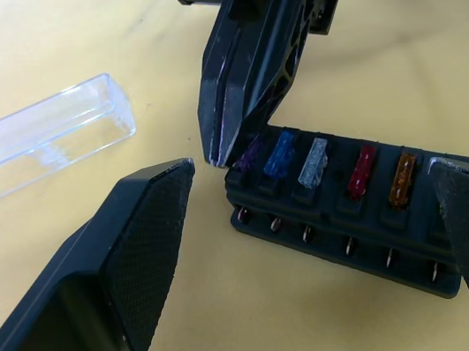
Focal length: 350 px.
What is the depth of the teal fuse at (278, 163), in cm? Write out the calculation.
Physical size ≈ 2.1 cm
Endpoints: (271, 179), (293, 134)
Apparent size = sqrt((293 - 271)^2 + (179 - 134)^2) = 50 px
Depth = focal length * physical size / apparent size = 350 * 2.1 / 50 = 14.7 cm
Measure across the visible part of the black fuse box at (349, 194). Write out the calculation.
Physical size ≈ 4.8 cm
Endpoints: (337, 262), (359, 140)
Apparent size = sqrt((359 - 337)^2 + (262 - 140)^2) = 124 px
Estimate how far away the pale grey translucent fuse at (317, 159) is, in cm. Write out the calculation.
Physical size ≈ 2.1 cm
Endpoints: (306, 187), (325, 140)
Apparent size = sqrt((325 - 306)^2 + (187 - 140)^2) = 51 px
Depth = focal length * physical size / apparent size = 350 * 2.1 / 51 = 14.4 cm
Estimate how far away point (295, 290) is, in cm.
13.2
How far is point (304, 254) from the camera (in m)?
0.14
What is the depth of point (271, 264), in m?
0.14
